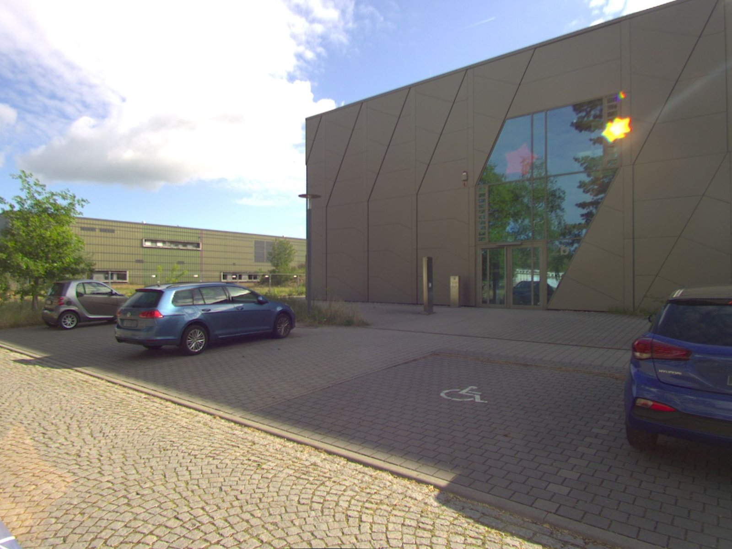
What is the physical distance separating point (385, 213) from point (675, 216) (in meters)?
11.1

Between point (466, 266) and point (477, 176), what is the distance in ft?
11.9

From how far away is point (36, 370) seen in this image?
7.64 metres

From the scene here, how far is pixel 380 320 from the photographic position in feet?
50.9

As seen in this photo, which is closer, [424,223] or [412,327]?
[412,327]

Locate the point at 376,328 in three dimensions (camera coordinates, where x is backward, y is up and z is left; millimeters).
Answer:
(-13309, -1527, -292)

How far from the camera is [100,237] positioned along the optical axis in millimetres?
65896

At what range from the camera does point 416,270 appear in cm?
2087

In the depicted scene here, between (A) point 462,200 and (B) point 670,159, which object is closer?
(B) point 670,159

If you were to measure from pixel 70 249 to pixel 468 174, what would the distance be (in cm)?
1614

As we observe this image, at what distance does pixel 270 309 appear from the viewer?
1102cm

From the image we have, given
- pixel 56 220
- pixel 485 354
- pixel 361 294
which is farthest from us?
pixel 361 294

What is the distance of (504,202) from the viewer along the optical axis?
4253 centimetres

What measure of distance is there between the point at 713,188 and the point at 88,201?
21929mm

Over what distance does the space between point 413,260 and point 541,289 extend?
5615 mm

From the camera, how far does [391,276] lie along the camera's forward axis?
2170 centimetres

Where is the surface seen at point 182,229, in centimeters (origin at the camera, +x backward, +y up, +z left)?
(-7704, 765, 3182)

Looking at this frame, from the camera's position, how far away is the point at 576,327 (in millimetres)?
12671

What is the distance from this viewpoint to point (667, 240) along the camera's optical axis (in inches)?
611

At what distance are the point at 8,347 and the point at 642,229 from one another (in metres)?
19.0

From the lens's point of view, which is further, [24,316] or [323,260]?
[323,260]

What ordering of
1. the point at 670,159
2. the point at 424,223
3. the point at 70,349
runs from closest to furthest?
the point at 70,349 < the point at 670,159 < the point at 424,223

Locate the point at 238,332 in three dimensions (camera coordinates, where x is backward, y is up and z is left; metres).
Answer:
(-10.07, -1.27, 2.87)
